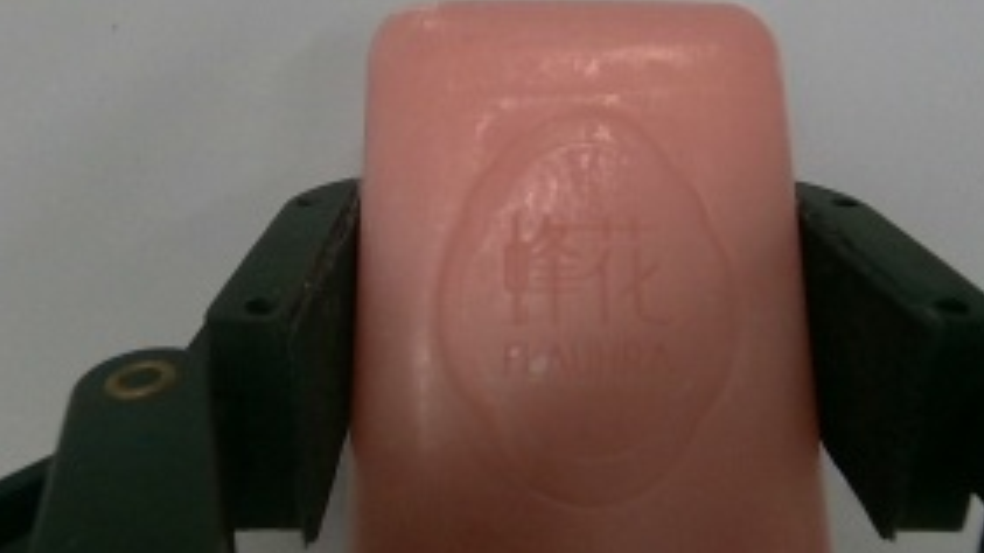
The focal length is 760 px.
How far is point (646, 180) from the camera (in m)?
0.083
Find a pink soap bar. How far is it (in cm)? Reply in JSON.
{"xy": [586, 481], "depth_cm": 7.7}
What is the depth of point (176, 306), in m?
0.111
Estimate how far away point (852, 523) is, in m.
0.092
